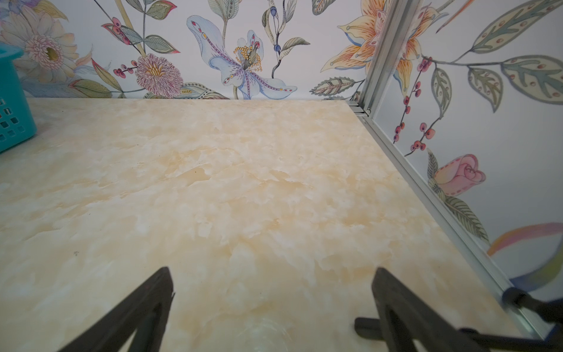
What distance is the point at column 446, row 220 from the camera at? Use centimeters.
Approximately 29.4 centimeters.
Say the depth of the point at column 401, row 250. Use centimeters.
Approximately 21.3 centimeters.
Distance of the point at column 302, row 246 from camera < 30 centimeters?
Yep.
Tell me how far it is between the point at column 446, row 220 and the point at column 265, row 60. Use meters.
Approximately 0.410 meters.
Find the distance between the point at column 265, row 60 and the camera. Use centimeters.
Approximately 40.9 centimeters.
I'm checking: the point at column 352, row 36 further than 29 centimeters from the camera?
Yep.
